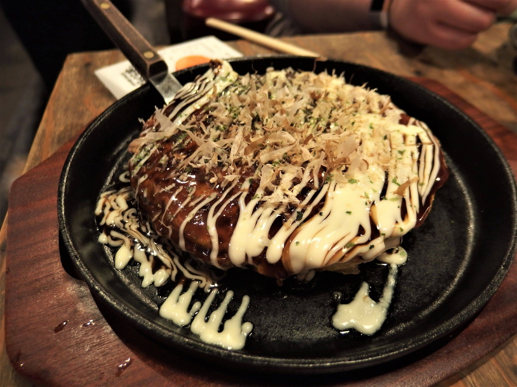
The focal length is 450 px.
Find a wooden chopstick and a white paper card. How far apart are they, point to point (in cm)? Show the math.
Wooden chopstick: at (259, 38), depth: about 41.0 cm
White paper card: at (170, 54), depth: about 38.1 cm
Offset in the image plane: about 8.0 cm
Depth offset = 41.0 - 38.1 = 2.9 cm
Total distance = sqrt(offset in the image plane^2 + depth offset^2) = sqrt(8.0^2 + 2.9^2) = 8.5 cm
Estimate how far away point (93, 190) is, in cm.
26.0
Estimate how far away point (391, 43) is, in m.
0.429
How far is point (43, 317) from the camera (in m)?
0.215
